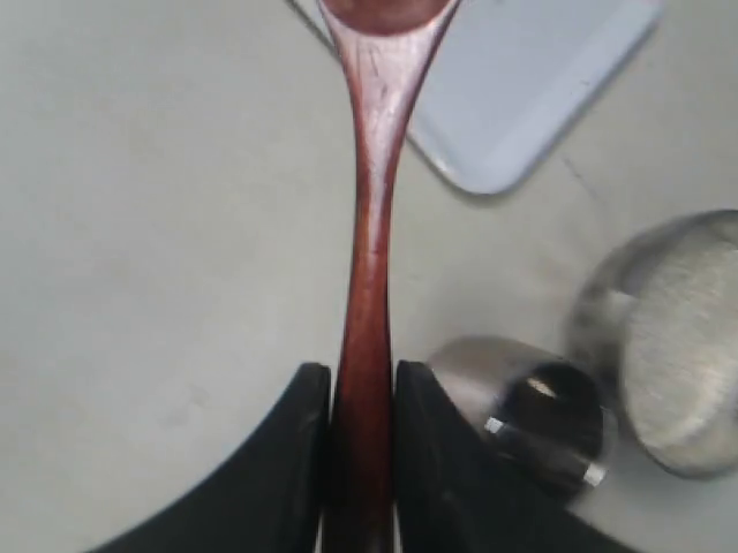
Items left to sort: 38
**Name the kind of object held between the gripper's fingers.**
a spoon

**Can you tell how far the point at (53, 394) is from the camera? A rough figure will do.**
9 inches

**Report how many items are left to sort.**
38 items

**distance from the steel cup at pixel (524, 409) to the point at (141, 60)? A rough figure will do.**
8 inches

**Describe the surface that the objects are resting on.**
a plain, pale grey or off-white surface

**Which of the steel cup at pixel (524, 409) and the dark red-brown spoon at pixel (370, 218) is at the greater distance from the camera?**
the steel cup

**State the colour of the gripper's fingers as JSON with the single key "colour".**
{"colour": "black"}

